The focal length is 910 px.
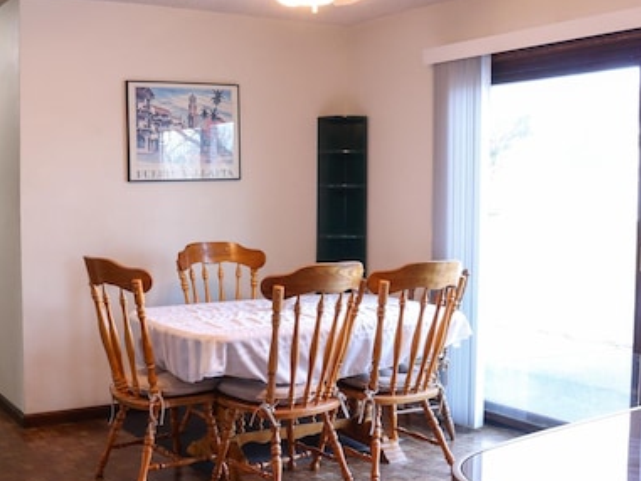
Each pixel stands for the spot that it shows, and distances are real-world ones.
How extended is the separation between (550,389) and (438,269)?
4.52ft

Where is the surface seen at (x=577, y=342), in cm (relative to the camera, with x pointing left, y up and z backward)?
(-128, -51, -467)

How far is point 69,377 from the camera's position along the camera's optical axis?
4.91m

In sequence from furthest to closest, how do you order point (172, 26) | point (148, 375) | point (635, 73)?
point (172, 26), point (635, 73), point (148, 375)

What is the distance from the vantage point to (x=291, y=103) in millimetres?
5577

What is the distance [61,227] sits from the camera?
4.83 meters

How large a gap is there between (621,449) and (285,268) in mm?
3932

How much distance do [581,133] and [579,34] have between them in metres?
0.52

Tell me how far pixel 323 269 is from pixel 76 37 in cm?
225

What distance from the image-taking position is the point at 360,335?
3.87 metres

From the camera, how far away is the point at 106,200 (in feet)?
16.3

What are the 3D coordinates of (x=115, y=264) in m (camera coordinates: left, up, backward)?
(0.83, -0.10, -3.62)

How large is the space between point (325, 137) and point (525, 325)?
167cm

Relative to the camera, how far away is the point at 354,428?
4.43 meters

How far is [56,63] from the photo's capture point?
4.78 meters

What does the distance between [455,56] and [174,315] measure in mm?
2067

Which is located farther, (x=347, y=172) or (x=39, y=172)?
(x=347, y=172)

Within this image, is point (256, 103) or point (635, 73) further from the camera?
point (256, 103)

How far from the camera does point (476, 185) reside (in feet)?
15.8

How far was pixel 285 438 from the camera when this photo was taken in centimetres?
405

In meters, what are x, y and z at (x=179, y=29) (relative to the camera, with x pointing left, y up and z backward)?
(0.80, 1.20, -5.16)

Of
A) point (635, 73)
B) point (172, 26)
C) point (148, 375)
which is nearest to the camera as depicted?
point (148, 375)
